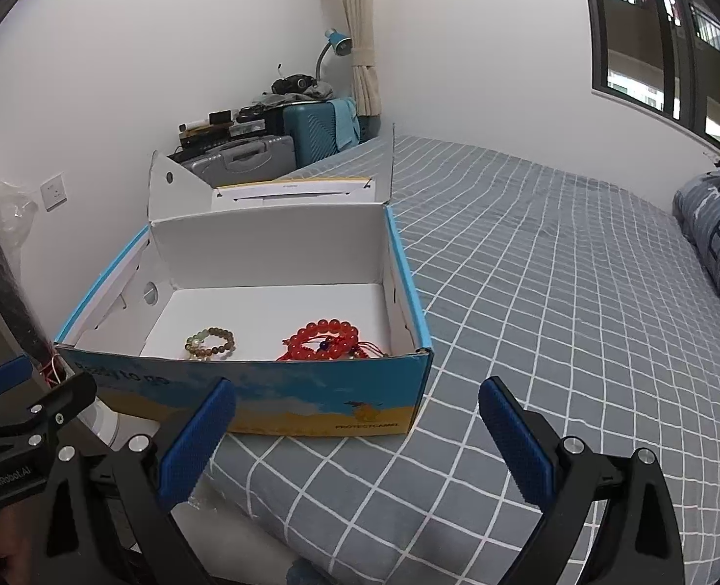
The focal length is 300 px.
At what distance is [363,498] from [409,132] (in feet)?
4.674

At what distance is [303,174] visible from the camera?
3.041 feet

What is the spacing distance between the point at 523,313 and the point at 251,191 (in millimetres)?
545

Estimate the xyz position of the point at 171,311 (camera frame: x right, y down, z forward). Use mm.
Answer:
(-275, 27, 378)

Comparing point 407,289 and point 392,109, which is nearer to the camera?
point 407,289

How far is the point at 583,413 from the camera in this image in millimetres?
237

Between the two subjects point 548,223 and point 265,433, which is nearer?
point 265,433

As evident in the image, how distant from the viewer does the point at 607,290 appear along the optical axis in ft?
1.400

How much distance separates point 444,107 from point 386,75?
0.325 metres

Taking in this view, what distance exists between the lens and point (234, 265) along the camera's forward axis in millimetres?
398

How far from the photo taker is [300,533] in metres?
0.183

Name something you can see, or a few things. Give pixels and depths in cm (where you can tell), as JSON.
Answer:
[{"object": "rolled quilt", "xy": [715, 242]}, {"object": "green-brown bead bracelet", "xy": [210, 343]}, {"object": "grey checked cover", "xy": [548, 296], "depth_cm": 40.8}]

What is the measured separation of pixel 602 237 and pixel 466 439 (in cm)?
74.4

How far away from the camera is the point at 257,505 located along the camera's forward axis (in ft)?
0.687

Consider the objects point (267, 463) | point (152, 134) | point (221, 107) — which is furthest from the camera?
point (221, 107)

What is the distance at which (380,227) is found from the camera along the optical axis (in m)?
0.372

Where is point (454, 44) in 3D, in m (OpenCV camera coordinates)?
(0.397, -1.049, 0.911)

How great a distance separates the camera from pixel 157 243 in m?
0.363
